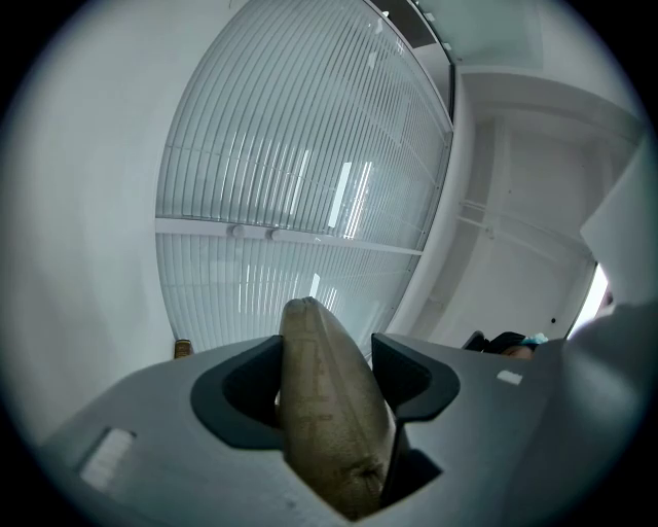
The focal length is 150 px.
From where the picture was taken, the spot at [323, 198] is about 49.2 centimeters away.
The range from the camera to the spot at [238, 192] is 33.6 centimeters.
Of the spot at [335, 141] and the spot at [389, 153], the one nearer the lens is the spot at [335, 141].
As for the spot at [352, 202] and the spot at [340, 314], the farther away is the spot at [340, 314].
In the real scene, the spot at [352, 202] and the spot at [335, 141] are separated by 22.5 centimeters, point to point.
